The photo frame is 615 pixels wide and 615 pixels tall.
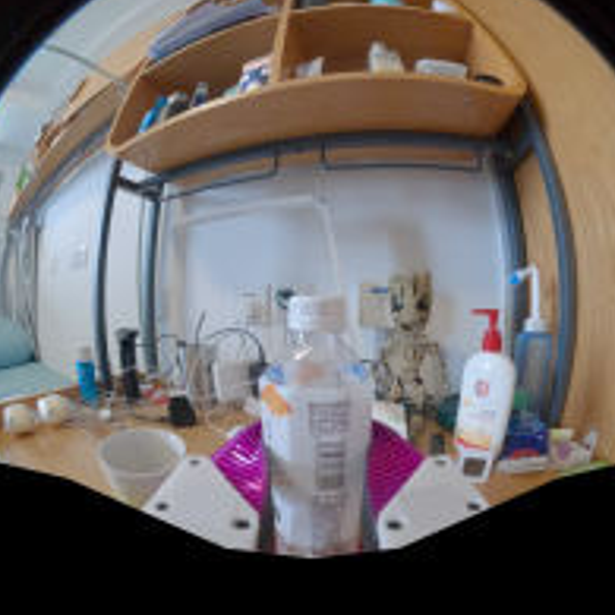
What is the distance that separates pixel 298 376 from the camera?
10.8 cm

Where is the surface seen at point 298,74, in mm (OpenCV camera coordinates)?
(-19, -386, 329)

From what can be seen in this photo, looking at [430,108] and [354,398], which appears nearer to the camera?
[354,398]

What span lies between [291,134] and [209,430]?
1.696ft

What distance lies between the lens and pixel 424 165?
379mm

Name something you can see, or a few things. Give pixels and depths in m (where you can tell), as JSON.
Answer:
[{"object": "wooden shelf", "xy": [307, 99], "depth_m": 0.313}, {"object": "white cup", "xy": [140, 458], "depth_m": 0.201}, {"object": "clear plastic water bottle", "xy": [316, 430]}, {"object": "red label", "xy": [484, 386], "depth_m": 0.261}, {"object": "wooden desk", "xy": [55, 465]}, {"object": "tall wooden panel", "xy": [607, 272]}]

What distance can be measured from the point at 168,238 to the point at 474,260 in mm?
710

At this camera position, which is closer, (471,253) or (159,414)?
(159,414)

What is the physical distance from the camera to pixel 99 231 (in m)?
0.442

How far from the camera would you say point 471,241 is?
462mm

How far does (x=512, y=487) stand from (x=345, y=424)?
26.6cm

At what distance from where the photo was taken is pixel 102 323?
0.449 metres

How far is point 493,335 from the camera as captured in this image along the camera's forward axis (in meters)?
0.263

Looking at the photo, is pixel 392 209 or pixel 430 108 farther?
pixel 392 209

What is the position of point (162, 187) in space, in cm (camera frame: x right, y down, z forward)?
(-38.8, -31.8, 60.8)

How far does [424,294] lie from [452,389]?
252mm

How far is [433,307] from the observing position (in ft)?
1.586

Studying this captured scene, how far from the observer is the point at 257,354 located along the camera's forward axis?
552 millimetres
